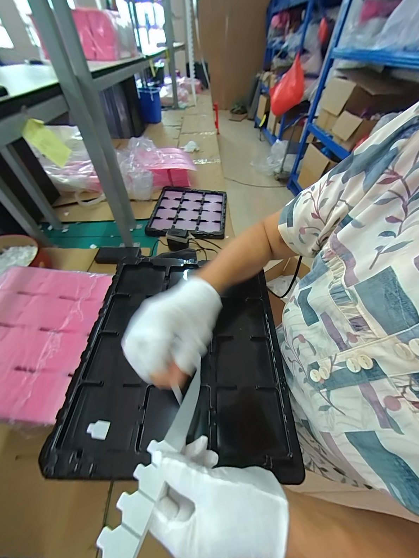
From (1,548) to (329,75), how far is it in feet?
9.11

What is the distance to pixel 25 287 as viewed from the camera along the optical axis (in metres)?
0.48

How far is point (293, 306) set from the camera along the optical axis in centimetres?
26.9

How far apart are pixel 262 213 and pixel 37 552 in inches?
101.19

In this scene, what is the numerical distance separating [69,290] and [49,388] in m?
0.22

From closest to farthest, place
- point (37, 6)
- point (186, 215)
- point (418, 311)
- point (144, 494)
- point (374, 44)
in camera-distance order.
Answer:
point (418, 311) → point (144, 494) → point (37, 6) → point (186, 215) → point (374, 44)

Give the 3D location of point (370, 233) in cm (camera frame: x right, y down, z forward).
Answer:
(16.0, -4.5, 19.6)

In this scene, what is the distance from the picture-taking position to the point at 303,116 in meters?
2.00

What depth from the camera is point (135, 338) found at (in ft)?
0.65

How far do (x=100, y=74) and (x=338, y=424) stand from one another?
969 mm

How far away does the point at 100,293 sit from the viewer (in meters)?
0.49

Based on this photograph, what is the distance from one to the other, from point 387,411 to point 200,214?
0.85 metres

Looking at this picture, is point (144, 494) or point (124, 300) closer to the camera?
point (144, 494)

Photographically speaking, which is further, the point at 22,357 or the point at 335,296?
the point at 22,357

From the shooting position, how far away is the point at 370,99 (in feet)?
4.62

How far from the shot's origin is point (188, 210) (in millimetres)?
913

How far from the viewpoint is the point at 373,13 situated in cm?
124.9

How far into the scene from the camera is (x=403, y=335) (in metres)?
0.15

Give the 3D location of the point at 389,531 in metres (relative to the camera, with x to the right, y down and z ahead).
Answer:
(0.175, 0.246, 0.193)

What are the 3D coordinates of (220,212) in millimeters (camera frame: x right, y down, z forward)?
(51, -304, 907)

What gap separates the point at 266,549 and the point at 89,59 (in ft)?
4.58

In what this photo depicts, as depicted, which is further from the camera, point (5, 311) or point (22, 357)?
point (5, 311)

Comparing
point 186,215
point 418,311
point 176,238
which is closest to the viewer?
point 418,311
